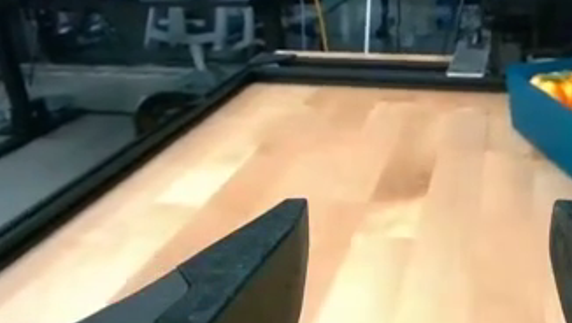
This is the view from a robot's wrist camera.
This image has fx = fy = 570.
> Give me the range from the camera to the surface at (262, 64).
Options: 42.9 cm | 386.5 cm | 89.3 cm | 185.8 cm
89.3 cm
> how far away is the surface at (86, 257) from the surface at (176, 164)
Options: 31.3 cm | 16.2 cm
16.2 cm
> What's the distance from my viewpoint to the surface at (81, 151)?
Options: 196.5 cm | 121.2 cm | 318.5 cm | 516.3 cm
318.5 cm
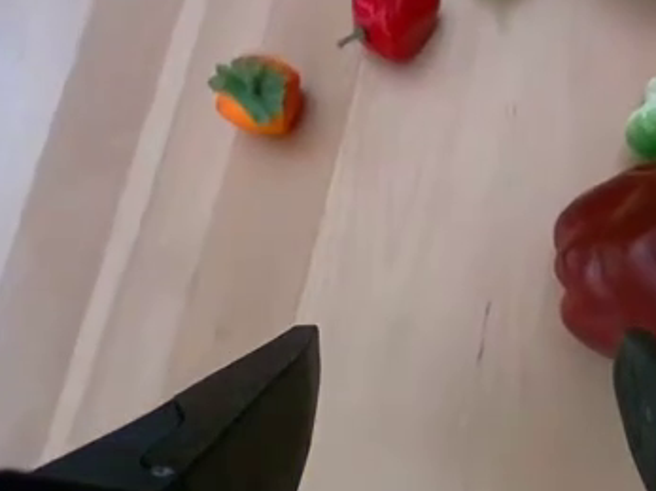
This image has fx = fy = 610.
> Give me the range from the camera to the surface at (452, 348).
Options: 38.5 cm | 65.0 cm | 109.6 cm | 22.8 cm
22.8 cm
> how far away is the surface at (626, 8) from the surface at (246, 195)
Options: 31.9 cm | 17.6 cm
17.6 cm
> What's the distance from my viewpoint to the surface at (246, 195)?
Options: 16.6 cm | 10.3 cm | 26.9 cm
26.9 cm
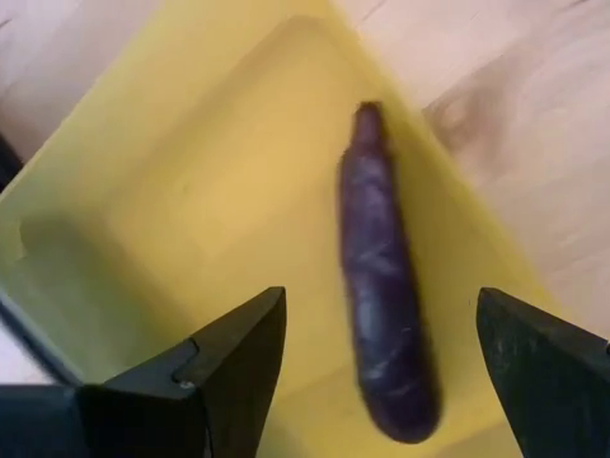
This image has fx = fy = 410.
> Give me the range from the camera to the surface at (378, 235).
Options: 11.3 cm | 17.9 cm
17.9 cm
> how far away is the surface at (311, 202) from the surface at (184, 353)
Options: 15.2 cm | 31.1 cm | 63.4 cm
15.2 cm
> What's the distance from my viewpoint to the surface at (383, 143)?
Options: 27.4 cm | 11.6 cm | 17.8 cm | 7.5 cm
17.8 cm
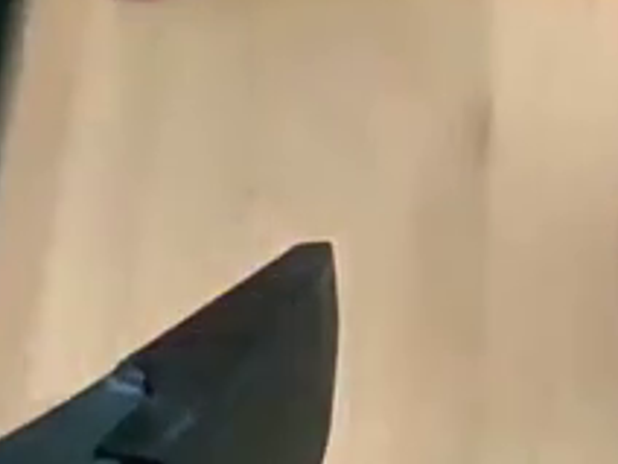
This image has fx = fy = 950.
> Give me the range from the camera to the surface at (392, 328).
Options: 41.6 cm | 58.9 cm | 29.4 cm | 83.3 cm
29.4 cm
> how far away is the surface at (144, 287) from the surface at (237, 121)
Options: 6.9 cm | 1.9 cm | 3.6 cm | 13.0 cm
6.9 cm
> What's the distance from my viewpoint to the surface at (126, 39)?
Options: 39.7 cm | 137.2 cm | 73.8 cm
39.7 cm
